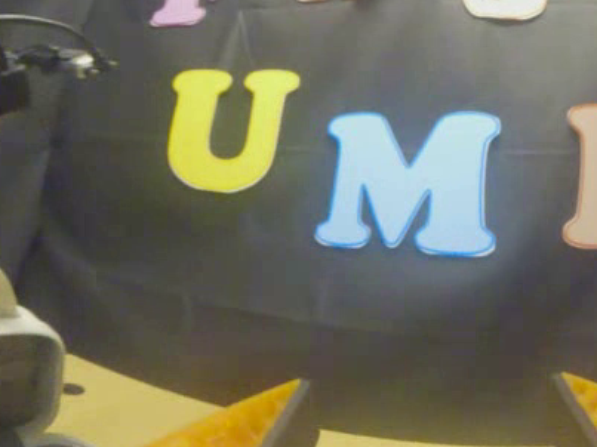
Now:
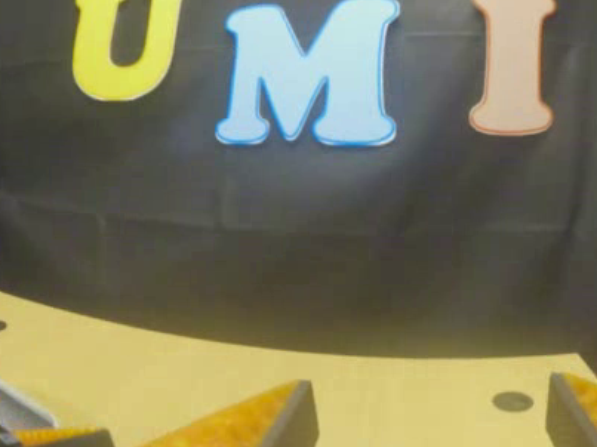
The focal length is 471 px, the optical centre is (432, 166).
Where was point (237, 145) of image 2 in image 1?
[337, 248]
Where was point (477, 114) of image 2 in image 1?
[570, 229]
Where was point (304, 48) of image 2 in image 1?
[408, 160]
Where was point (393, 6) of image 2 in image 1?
[494, 124]
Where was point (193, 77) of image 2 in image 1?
[294, 177]
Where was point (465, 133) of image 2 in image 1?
[558, 247]
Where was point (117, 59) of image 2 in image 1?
[217, 151]
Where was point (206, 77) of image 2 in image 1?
[308, 178]
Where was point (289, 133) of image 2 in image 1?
[390, 241]
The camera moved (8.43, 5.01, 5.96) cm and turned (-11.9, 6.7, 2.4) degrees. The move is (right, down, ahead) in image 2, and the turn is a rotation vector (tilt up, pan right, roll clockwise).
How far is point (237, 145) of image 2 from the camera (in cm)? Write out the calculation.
Match in image 1: (337, 248)
Lens distortion: too large to triangulate
Estimated depth ≈ 87.7 cm
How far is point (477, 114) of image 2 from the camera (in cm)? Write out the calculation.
Match in image 1: (570, 229)
Lens distortion: too large to triangulate
Estimated depth ≈ 87.0 cm
